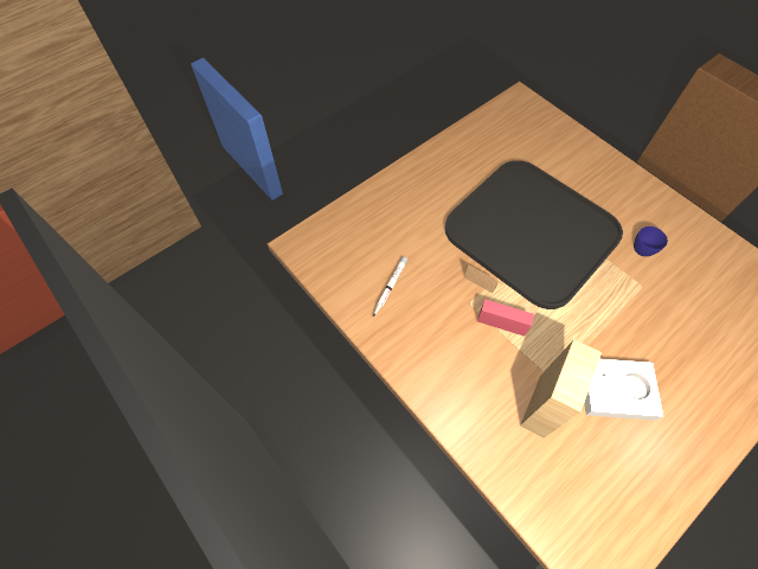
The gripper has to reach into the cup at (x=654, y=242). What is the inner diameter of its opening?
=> 0.053 m.
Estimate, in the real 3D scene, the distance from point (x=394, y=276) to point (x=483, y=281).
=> 0.169 m.
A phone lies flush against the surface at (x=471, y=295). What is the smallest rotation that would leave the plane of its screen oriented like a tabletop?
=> 2°.
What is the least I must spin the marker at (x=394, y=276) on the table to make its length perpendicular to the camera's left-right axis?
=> 26°.
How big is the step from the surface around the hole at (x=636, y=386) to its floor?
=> 0.015 m.
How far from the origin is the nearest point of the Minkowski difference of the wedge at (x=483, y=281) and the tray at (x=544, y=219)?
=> 0.016 m.
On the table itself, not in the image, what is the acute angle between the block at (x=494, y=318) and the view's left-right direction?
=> 19°.
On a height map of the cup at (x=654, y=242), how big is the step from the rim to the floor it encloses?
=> 0.037 m.
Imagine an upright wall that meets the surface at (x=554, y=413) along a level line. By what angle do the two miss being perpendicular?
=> 90°.
